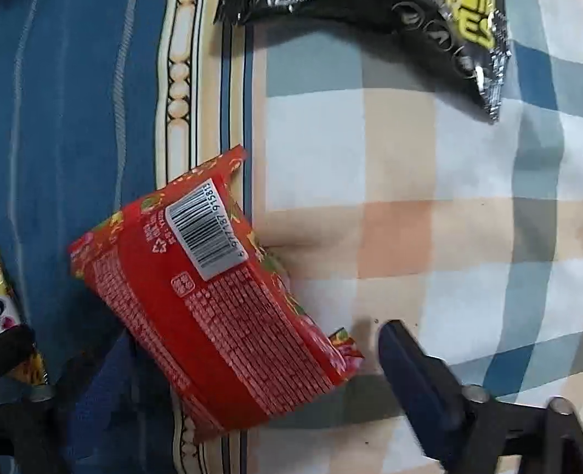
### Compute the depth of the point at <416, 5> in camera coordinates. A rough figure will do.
88 mm

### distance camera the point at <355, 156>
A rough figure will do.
108 mm

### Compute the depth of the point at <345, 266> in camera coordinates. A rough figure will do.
114 mm

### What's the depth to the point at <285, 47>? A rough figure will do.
101 mm

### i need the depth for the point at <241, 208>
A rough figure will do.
109 mm

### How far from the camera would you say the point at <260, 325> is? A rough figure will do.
93 mm

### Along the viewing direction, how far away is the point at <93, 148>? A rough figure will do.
105 mm

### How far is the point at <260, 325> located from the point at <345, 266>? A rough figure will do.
37 mm

